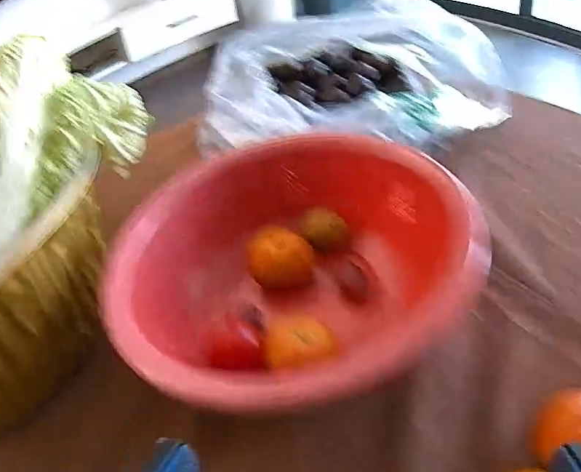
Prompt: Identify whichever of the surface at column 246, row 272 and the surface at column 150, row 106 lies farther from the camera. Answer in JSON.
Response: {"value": "surface at column 150, row 106"}

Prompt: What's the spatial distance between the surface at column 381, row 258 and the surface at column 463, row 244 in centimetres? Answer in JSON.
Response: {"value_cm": 8}

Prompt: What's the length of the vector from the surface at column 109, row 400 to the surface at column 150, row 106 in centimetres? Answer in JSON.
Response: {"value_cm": 183}

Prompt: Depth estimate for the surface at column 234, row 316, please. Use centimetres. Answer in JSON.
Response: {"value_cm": 25}

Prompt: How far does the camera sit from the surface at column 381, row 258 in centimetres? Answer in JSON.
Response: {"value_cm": 27}

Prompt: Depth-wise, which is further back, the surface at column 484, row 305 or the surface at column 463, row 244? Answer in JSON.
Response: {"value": "surface at column 484, row 305"}

